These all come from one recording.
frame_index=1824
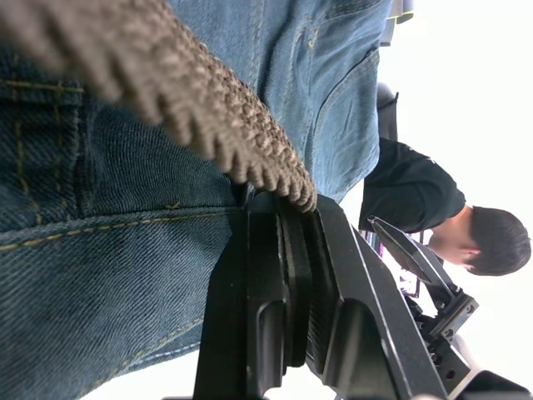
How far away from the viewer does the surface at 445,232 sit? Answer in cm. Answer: 93.5 centimetres
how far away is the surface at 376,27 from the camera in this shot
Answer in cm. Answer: 29.9 centimetres
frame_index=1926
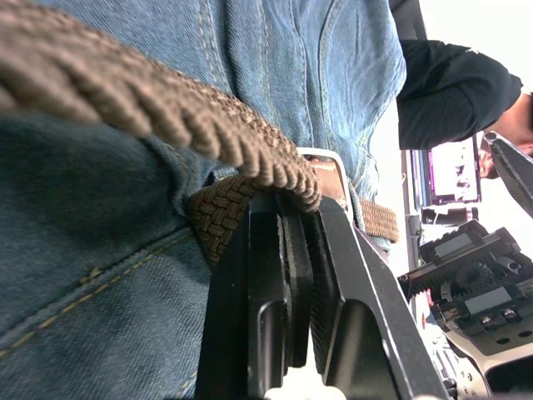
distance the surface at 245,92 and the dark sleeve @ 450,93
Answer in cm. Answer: 85.9 centimetres
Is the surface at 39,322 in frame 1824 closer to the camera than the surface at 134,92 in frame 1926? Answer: nope
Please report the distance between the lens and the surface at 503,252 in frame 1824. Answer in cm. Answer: 87.9 centimetres
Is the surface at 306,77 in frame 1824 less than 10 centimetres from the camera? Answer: nope
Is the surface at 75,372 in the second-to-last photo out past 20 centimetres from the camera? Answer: nope
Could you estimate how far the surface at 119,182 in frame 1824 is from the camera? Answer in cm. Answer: 8.7 centimetres
